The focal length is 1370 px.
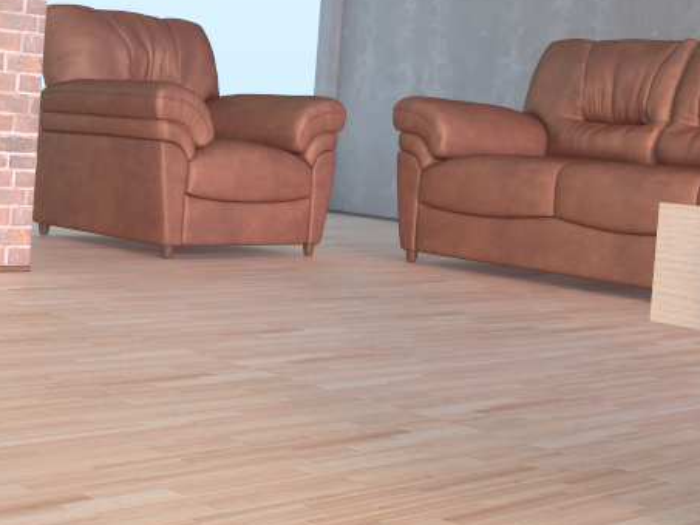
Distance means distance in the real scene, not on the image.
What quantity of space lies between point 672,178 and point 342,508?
9.73ft

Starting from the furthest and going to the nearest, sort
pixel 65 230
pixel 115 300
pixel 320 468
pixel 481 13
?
pixel 481 13 > pixel 65 230 > pixel 115 300 > pixel 320 468

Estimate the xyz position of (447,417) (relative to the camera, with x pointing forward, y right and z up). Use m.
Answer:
(2.51, 0.17, -0.28)

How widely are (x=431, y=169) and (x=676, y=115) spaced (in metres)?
0.96

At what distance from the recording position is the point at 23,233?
4.13 m

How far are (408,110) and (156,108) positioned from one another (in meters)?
1.11

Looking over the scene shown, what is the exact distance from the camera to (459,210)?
17.0ft

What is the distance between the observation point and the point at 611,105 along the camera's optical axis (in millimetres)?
5553

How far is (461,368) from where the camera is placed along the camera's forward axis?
305 centimetres

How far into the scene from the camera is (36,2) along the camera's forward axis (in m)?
4.06

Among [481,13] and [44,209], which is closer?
[44,209]

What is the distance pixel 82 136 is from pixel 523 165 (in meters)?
1.63

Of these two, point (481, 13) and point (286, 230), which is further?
point (481, 13)

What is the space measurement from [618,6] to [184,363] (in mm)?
4473

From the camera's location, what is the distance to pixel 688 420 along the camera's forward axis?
2667 millimetres

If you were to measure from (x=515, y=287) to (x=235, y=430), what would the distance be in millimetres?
2626

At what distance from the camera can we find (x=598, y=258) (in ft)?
15.6

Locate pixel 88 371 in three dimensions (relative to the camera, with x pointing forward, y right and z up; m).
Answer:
(2.67, -0.51, -0.21)

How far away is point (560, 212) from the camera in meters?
4.86

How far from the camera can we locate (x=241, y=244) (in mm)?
5058

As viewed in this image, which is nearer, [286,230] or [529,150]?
[286,230]

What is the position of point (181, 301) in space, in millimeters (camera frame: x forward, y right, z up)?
(3757, -463, -107)

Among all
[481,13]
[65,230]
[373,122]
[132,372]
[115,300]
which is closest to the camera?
[132,372]
